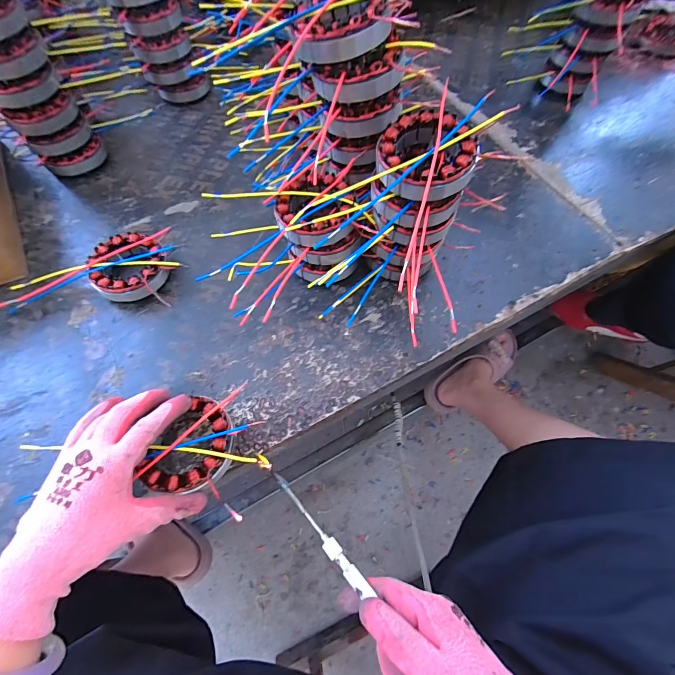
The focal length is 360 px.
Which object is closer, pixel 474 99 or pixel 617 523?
pixel 617 523

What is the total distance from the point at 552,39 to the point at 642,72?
0.227 m

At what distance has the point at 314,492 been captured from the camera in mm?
826

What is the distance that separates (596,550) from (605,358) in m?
0.706

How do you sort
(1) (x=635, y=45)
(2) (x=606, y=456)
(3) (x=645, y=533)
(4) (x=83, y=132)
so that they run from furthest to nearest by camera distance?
(1) (x=635, y=45) → (4) (x=83, y=132) → (2) (x=606, y=456) → (3) (x=645, y=533)

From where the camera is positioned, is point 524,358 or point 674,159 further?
point 524,358

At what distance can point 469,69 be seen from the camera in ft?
2.167

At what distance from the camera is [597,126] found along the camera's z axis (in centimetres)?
59.1

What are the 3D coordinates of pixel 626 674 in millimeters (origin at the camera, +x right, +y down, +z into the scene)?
(255, 296, 314)

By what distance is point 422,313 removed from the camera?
41.9cm

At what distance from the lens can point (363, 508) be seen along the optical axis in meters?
0.820

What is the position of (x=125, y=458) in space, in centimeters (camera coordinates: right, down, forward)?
(-16.1, 9.2, 27.1)

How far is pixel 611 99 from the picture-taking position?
2.071 feet

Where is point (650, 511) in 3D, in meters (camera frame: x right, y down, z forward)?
(0.317, 0.176, 0.361)

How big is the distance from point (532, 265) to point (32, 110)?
0.650 metres

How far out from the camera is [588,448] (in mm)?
462

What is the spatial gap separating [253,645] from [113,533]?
0.642 m

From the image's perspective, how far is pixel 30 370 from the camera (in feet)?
1.257

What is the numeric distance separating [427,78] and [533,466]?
0.668m

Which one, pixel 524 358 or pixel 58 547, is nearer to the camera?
pixel 58 547

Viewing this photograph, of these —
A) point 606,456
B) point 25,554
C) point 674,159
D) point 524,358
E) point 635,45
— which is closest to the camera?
point 25,554

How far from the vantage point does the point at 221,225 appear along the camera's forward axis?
488 millimetres

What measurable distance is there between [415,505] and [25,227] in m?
0.870
